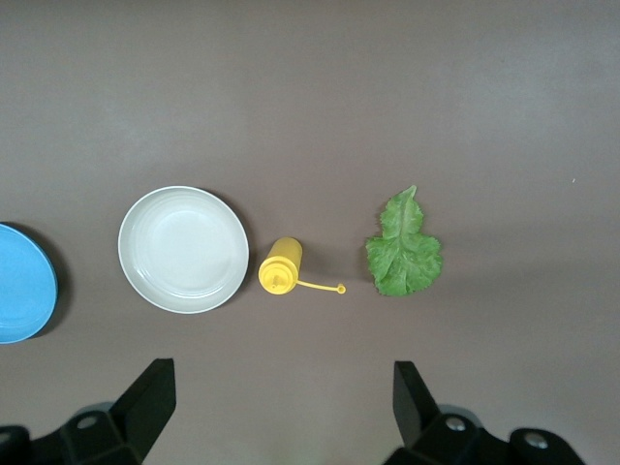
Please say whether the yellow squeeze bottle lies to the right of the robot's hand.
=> no
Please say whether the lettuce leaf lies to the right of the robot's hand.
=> yes
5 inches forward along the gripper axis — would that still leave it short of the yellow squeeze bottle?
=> yes
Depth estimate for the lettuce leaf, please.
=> 22.6 inches
